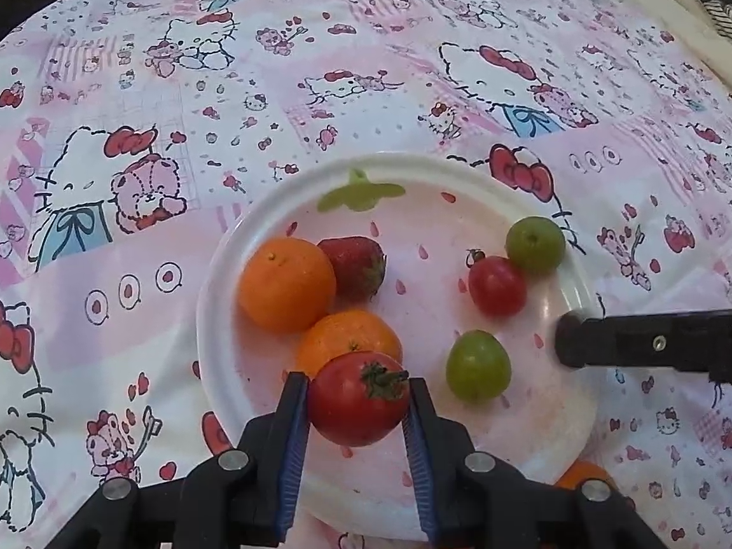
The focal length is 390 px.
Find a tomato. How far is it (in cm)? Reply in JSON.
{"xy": [357, 397], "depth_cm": 10.2}
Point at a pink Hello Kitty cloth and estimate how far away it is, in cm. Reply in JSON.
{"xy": [81, 182], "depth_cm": 20.5}
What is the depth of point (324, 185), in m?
0.21
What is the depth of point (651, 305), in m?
0.20
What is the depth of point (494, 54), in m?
0.30
